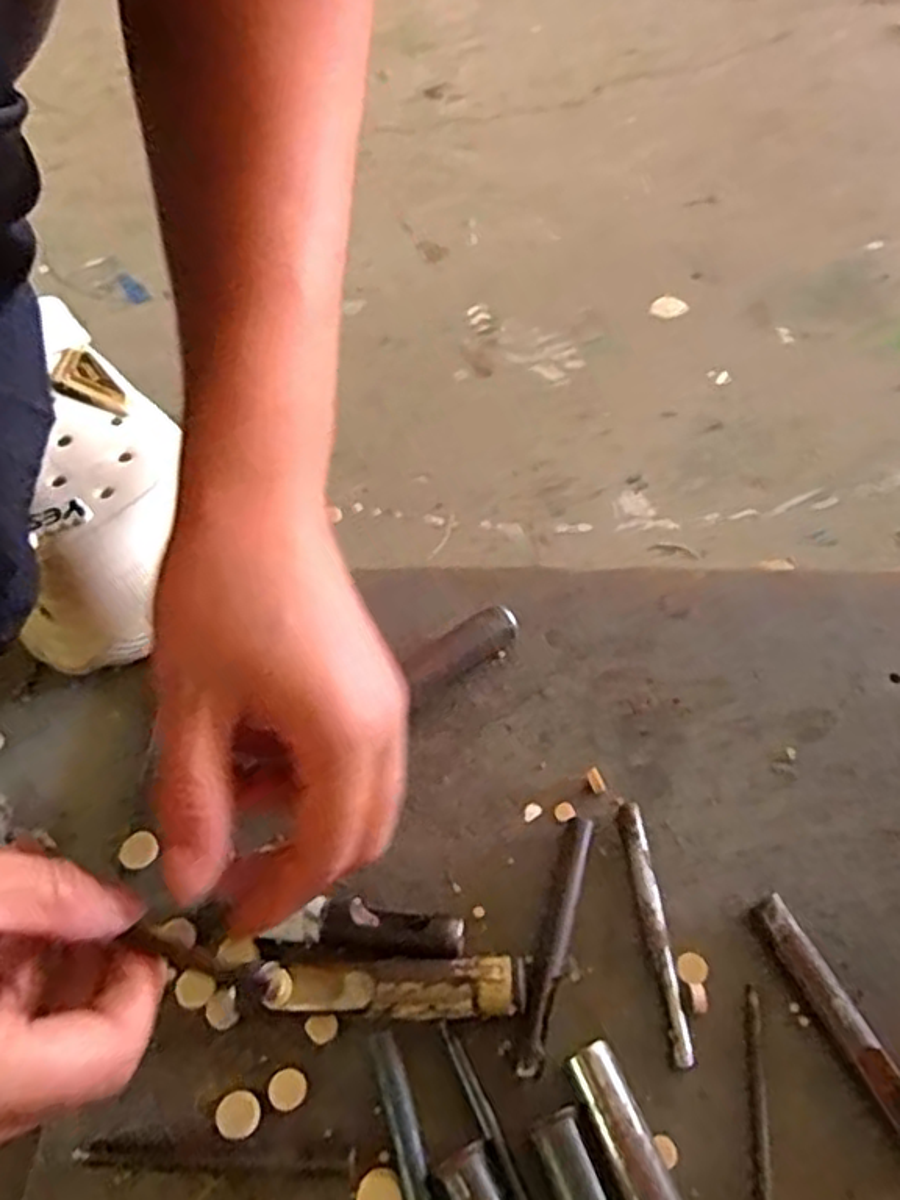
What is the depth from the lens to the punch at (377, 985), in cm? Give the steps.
Opposite edges: (264, 998), (520, 988)
Real span parallel to the image plane ~ 8.3 cm
Apparent span = sqrt((520 - 264)**2 + (998 - 988)**2) = 256 px
Focal length ~ 890 px
Depth = focal length * real span / apparent span = 890 * 8.3 / 256 = 28.9 cm
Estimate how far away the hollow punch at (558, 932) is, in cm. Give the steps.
Opposite edges: (580, 817), (524, 1080)
Real span parallel to the image plane ~ 9.0 cm
Apparent span = sqrt((580 - 524)**2 + (1080 - 817)**2) = 269 px
Depth = focal length * real span / apparent span = 890 * 9.0 / 269 = 29.8 cm
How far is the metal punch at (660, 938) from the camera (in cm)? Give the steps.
Opposite edges: (626, 802), (684, 1072)
Real span parallel to the image plane ~ 9.3 cm
Apparent span = sqrt((684 - 626)**2 + (1072 - 802)**2) = 276 px
Depth = focal length * real span / apparent span = 890 * 9.3 / 276 = 30.0 cm
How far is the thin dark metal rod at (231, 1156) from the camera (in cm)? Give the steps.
Opposite edges: (73, 1150), (354, 1164)
Real span parallel to the image plane ~ 8.5 cm
Apparent span = sqrt((354 - 73)**2 + (1164 - 1150)**2) = 281 px
Depth = focal length * real span / apparent span = 890 * 8.5 / 281 = 26.9 cm
